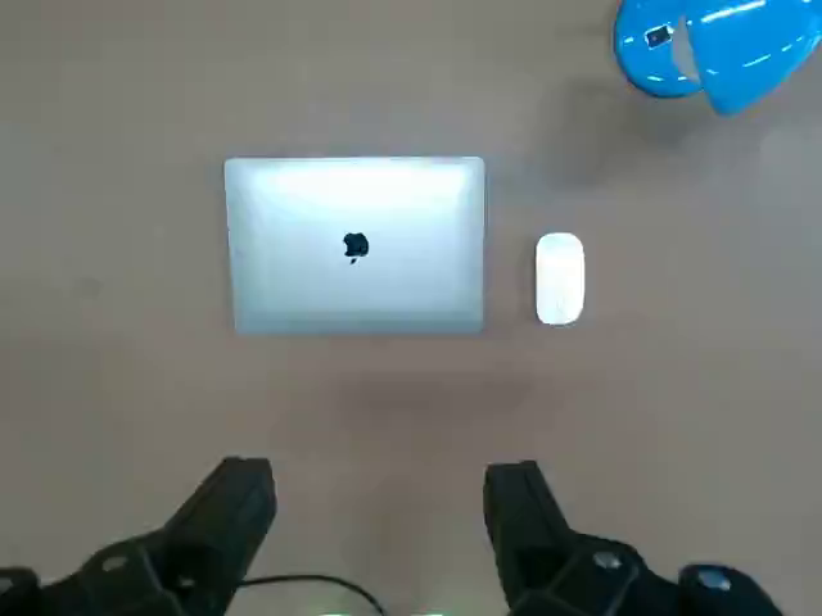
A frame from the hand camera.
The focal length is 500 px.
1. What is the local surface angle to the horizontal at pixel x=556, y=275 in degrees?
2
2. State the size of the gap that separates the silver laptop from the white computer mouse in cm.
6.2
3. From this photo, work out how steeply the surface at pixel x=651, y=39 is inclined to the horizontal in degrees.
17
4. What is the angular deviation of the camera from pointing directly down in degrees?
9
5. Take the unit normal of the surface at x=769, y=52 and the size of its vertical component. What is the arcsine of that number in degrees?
67
